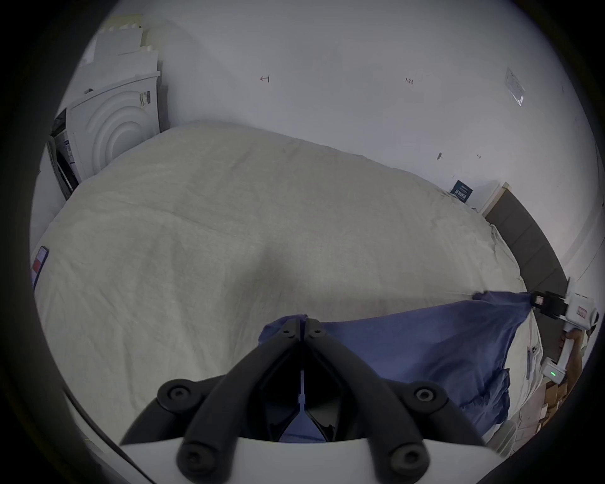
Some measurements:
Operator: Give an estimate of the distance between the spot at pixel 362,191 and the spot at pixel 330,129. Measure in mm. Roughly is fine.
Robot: 464 millimetres.
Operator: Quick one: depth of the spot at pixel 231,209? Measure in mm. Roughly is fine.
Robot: 330 millimetres.
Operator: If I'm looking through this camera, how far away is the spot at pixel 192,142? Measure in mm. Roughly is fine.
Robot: 511 millimetres.
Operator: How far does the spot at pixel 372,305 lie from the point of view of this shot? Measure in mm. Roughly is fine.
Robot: 267 millimetres.
